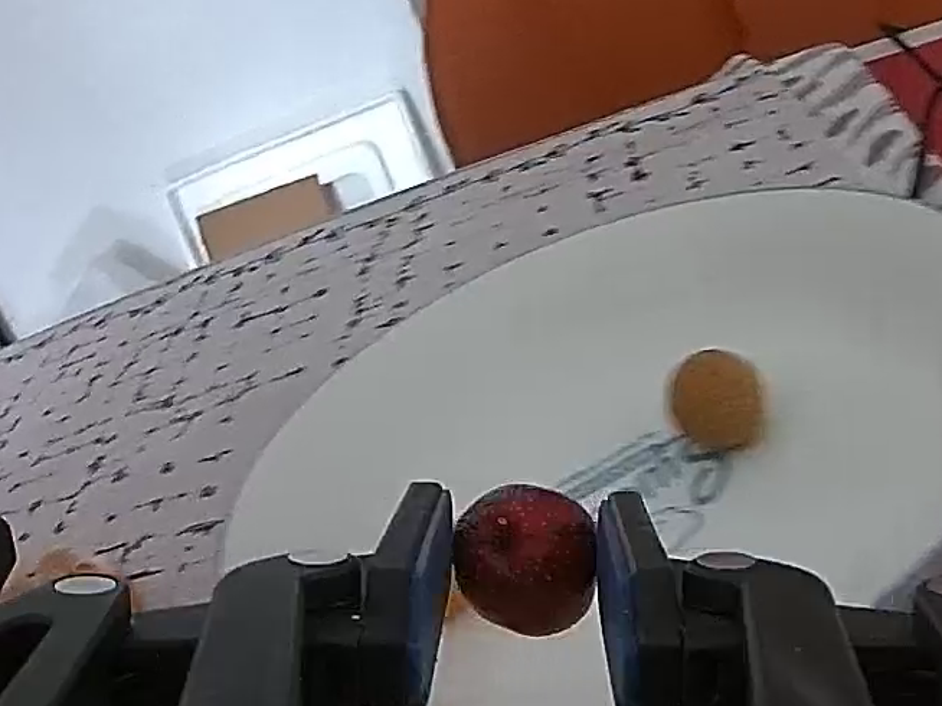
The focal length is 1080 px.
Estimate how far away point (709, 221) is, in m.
0.329
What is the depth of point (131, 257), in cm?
190.4
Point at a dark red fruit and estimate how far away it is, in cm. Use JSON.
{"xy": [527, 561], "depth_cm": 12.2}
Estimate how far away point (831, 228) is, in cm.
29.9
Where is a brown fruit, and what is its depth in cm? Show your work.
Position in the image: (719, 399)
Endpoints: (712, 348), (721, 456)
Apparent size = √((721 − 712)² + (456 − 348)²) = 108 px
Physical size ≈ 2.8 cm
Depth = focal length × physical size / apparent size = 1080 × 2.8 / 108 = 28.0 cm
